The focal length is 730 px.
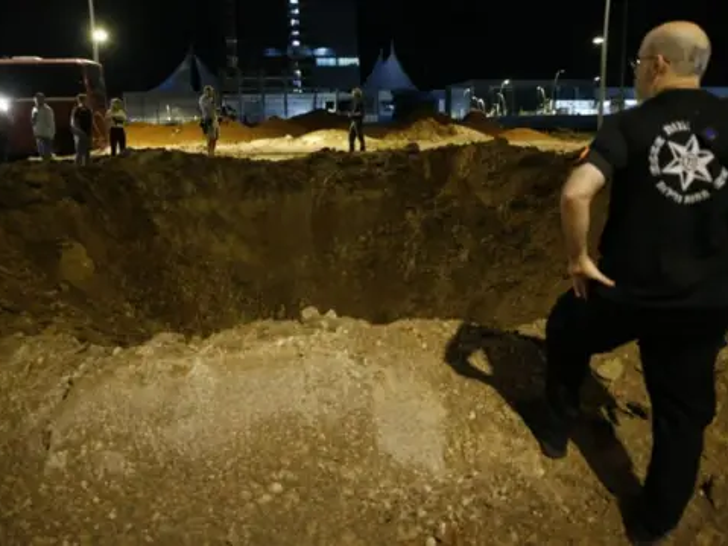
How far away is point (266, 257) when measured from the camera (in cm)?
894

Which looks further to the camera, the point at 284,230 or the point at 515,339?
the point at 284,230

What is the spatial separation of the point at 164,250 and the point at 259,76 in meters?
35.3

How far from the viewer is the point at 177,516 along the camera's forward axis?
130 inches

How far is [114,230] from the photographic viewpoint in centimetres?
884

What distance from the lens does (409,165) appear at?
35.1ft

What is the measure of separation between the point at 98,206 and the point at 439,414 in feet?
22.0

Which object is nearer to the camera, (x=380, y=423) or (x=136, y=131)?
(x=380, y=423)

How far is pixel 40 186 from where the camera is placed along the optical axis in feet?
31.0

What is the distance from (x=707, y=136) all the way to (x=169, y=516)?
276cm

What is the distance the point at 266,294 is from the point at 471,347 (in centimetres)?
451

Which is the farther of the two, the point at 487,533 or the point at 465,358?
the point at 465,358

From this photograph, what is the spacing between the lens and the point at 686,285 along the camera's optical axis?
9.30 feet

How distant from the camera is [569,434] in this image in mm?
3710

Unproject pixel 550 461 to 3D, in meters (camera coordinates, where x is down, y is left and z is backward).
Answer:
(0.94, -0.93, -3.64)

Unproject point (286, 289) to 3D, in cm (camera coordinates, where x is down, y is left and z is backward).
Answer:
(20, 91, -855)

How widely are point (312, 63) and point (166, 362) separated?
4870cm

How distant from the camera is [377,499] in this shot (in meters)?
3.41

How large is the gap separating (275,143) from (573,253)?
22330 millimetres

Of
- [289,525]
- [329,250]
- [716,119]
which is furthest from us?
[329,250]

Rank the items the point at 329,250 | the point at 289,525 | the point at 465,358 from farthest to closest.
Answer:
the point at 329,250, the point at 465,358, the point at 289,525

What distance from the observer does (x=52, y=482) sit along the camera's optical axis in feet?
11.4

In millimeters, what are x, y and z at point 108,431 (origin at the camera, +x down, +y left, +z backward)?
(791, 1277, -3664)
